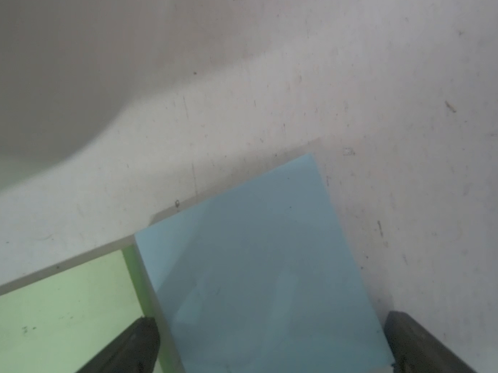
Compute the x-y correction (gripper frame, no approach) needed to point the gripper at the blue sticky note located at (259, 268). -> 2 mm left, 21 mm up
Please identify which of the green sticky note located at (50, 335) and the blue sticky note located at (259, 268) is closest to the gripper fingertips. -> the blue sticky note
